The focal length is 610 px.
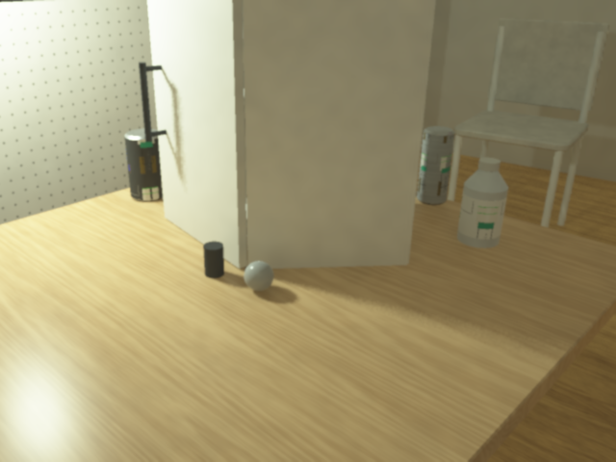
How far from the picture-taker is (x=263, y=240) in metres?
0.848

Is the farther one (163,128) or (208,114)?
(163,128)

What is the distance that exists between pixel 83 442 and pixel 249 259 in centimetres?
37.0

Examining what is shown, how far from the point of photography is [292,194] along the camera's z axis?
0.825 m

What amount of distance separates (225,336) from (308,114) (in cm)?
30.1

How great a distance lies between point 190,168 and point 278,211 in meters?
0.169

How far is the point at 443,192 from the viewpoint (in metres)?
1.099

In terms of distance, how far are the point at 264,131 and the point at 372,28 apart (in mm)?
184

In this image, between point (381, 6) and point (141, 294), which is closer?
point (381, 6)

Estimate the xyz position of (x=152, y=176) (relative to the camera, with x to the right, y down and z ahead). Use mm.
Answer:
(-280, -98, 1076)

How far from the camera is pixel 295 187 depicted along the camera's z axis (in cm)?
82.1

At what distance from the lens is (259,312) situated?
2.489ft

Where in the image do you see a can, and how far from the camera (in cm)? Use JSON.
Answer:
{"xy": [143, 166], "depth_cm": 106.3}

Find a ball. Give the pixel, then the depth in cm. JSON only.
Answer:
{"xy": [259, 275], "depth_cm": 78.4}

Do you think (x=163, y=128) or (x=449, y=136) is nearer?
(x=163, y=128)

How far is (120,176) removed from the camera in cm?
143.7

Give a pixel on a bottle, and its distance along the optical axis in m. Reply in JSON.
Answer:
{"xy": [482, 206], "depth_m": 0.922}

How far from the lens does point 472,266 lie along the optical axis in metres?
0.891

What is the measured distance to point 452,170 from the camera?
8.303 ft

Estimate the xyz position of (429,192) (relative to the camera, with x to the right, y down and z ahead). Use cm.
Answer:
(21.7, -7.0, 109.6)
